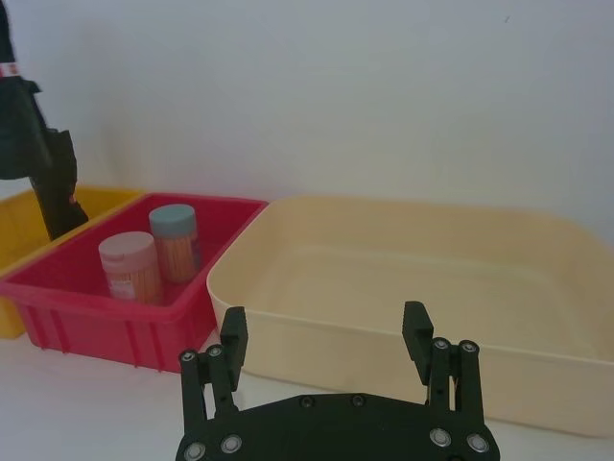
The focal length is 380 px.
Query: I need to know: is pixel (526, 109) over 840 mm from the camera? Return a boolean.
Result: False
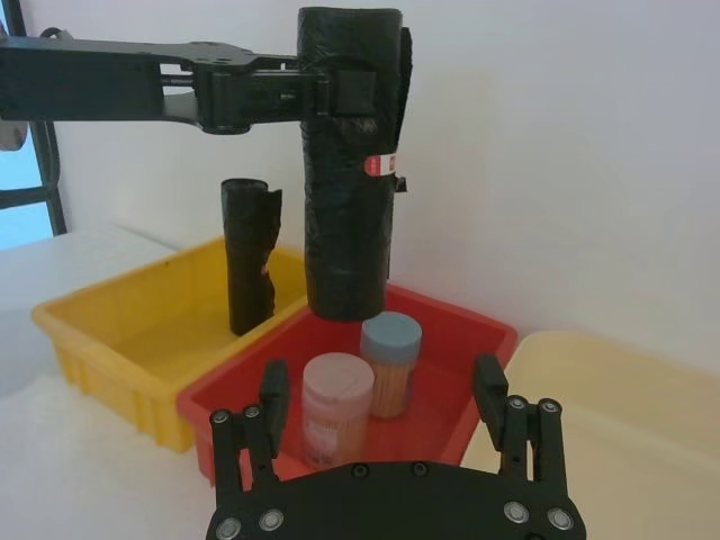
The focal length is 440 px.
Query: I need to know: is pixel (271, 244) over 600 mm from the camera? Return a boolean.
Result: False
